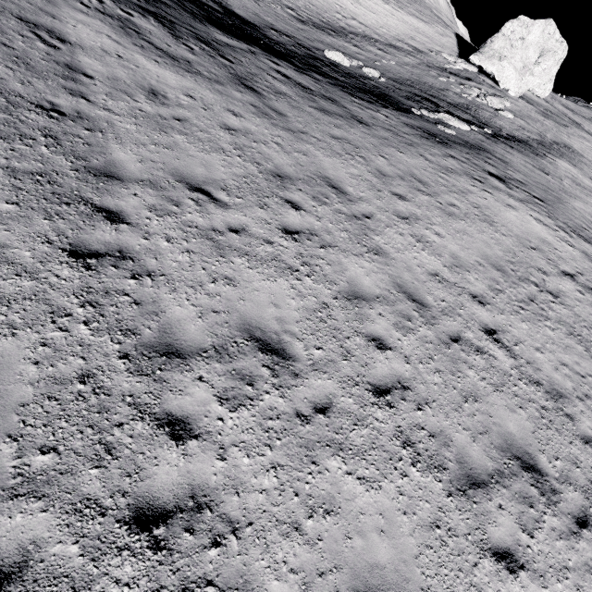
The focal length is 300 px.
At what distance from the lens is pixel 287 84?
12.6m

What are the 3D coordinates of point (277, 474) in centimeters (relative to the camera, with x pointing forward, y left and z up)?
(438, 27, -265)

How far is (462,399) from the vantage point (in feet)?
21.0

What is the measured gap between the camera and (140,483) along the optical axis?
374 cm

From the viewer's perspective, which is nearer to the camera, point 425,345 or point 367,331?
point 367,331

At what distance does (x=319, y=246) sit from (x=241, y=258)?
207cm

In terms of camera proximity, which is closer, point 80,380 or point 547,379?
point 80,380

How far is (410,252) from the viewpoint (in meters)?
8.48

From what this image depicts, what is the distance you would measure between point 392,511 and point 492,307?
6.36 m

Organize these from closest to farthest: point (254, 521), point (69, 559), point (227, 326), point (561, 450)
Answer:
point (69, 559)
point (254, 521)
point (227, 326)
point (561, 450)

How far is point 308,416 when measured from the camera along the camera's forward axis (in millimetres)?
4996

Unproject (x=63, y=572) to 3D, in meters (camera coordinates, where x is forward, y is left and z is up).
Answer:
(3.12, 2.45, -2.91)

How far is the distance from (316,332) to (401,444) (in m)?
2.53

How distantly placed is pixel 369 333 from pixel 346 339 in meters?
0.65

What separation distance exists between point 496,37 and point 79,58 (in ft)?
137

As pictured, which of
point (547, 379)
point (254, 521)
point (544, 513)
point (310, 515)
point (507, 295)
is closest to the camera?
point (254, 521)

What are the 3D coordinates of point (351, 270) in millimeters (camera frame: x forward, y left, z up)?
(7250, -1348, 623)

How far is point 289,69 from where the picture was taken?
14.0 m

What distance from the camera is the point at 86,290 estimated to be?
15.5ft

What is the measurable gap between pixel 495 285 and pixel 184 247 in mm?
8943

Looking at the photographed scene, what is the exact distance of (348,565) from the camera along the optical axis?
13.5 feet

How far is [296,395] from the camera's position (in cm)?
511

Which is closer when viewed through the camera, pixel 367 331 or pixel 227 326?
pixel 227 326
